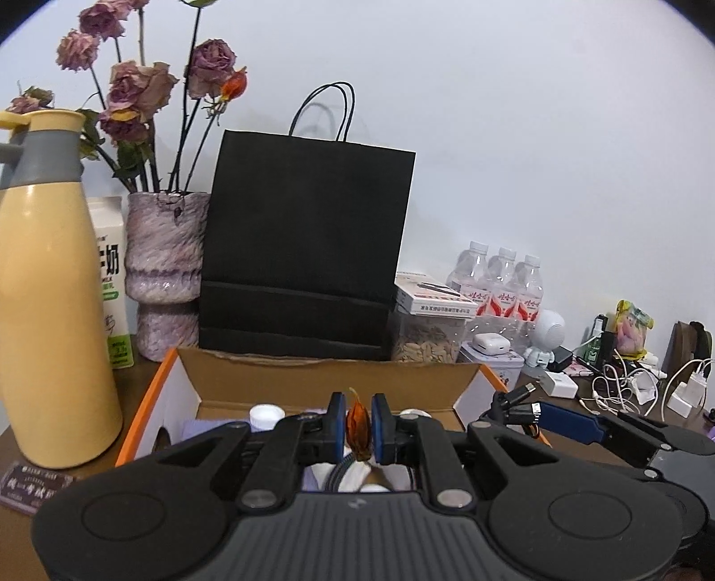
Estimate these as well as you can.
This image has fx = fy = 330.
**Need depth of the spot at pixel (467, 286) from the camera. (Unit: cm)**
52.4 centimetres

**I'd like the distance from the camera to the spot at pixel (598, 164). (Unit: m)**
0.519 metres

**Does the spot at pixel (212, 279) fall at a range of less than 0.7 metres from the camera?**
Yes

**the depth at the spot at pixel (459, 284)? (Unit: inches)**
20.9 inches

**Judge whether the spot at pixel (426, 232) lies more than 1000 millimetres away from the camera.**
No

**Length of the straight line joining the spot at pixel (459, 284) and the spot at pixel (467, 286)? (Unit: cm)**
1.4 centimetres

